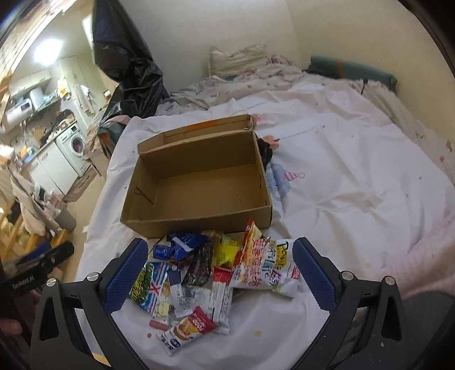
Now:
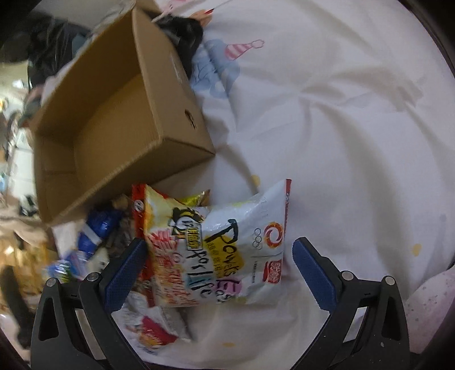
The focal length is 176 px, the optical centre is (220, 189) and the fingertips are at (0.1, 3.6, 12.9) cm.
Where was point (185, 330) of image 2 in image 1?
[228, 319]
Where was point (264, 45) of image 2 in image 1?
[304, 177]
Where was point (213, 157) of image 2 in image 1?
[269, 227]
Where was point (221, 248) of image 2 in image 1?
[281, 250]
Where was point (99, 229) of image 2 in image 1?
[189, 242]
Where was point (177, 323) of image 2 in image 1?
[228, 309]
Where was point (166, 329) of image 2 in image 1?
[213, 317]
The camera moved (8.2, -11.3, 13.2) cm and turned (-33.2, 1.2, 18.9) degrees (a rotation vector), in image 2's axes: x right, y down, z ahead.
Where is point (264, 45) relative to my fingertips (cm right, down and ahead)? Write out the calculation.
Match in image 1: (304, 177)
Lens distortion: noticeable, but triangulation still works here
Without the rotation = (304, 177) rotated by (33.2, -1.2, -18.9) degrees = (294, 20)
Parallax in x = 294 - 264 = 30 px
Pixels from centre = 294 - 220 = 74 px
Depth = (focal length * move right - pixels from centre * move ahead) / parallax = (176 * 8.2 - 74 * 13.2) / 30 = (1443.2 - 976.8) / 30 = 466.4 / 30 = 15.5 cm
Right of the camera ~ 5.4 cm
Down from the camera ~ -17.5 cm
Offset = (right, down, depth) - fingertips = (5.4, -17.5, 15.5) - (0.1, 3.6, 12.9) = (5.3, -21.1, 2.6) cm
Between the fingers? no
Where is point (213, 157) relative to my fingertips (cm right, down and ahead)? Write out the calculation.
Match in image 1: (269, 227)
Lens distortion: small
Without the rotation = (269, 227) rotated by (33.2, -1.2, -18.9) degrees = (261, 104)
Parallax in y = 104 - 157 = -53 px
Pixels from centre = 104 - 189 = -85 px
Depth = (focal length * move down - pixels from centre * move ahead) / parallax = (176 * (-11.3) - (-85) * 13.2) / (-53) = (-1988.8 - (-1122)) / (-53) = -866.8 / (-53) = 16.4 cm
Right of the camera = (x - centre x) * depth / focal length = (213 - 220) * 16.4 / 176 = -0.7 cm
Down from the camera = (y - centre y) * depth / focal length = (157 - 189) * 16.4 / 176 = -3.0 cm
Offset = (right, down, depth) - fingertips = (-0.7, -3.0, 16.4) - (0.1, 3.6, 12.9) = (-0.8, -6.6, 3.5) cm
Between the fingers? no
